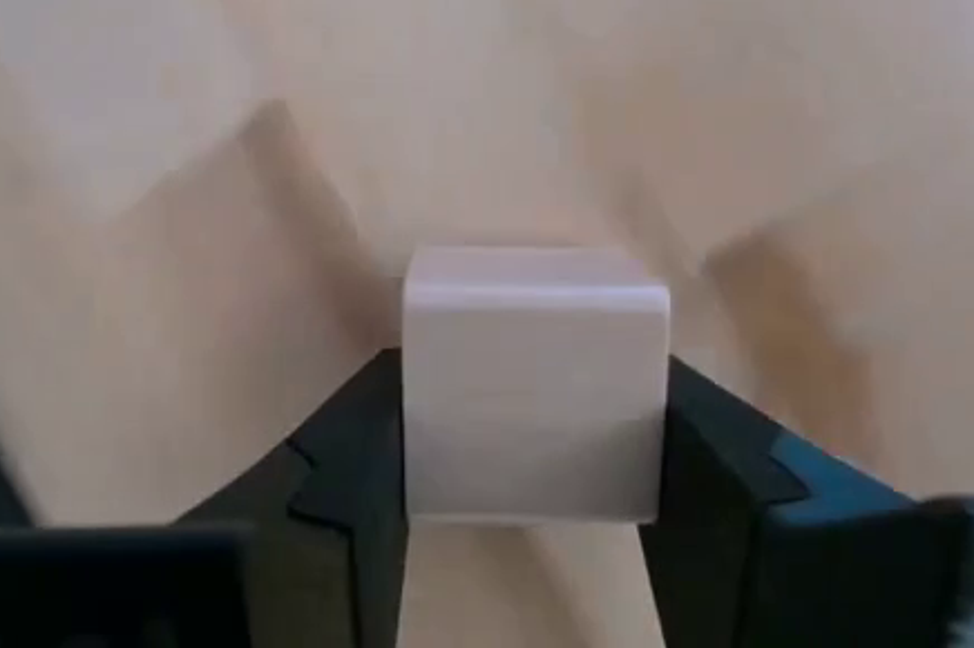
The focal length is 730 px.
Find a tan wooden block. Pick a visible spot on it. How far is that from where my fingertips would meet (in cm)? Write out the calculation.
Where the fingertips would meet: at (512, 374), depth ~ 10.9 cm
Tan wooden block: at (535, 320), depth ~ 8.0 cm
Ahead = object depth - fingertip depth = 8.0 - 10.9 = -2.9 cm
Right of the fingertips ~ 0.0 cm
Down from the fingertips ~ -1.1 cm
Straight-line distance = sqrt(ahead**2 + right**2 + down**2) = sqrt((-2.9)**2 + 0.0**2 + (-1.1)**2) = 3.1 cm
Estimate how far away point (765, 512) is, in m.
0.060
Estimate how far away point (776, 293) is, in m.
0.102
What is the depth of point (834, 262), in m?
0.100
